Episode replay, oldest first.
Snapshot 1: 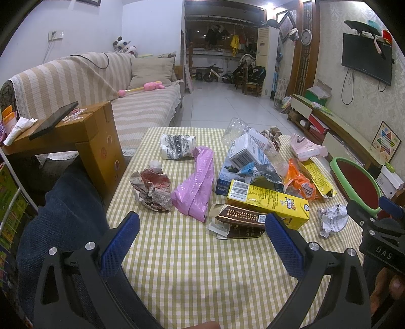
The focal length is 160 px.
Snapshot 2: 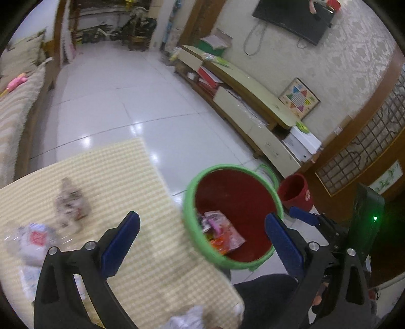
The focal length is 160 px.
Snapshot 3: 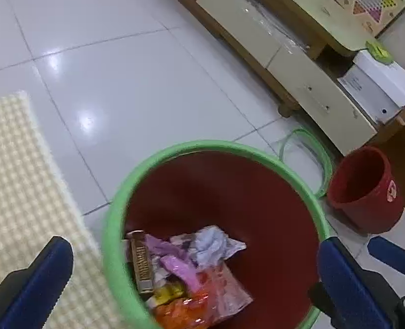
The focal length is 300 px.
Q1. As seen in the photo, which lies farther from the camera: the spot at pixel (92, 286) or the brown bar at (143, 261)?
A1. The brown bar at (143, 261)

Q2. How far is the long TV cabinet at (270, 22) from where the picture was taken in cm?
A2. Roughly 104.3 centimetres

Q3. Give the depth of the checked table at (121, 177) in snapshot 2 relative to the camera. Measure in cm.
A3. Roughly 29.1 centimetres

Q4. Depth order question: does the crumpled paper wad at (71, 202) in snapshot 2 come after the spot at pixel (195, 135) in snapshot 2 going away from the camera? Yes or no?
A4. No

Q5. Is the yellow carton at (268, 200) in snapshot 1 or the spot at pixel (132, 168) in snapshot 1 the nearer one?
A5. The yellow carton at (268, 200) in snapshot 1

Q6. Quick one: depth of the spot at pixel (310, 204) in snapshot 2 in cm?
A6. Roughly 86.1 centimetres

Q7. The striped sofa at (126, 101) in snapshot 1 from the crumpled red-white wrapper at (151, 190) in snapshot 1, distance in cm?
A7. Roughly 105.4 centimetres

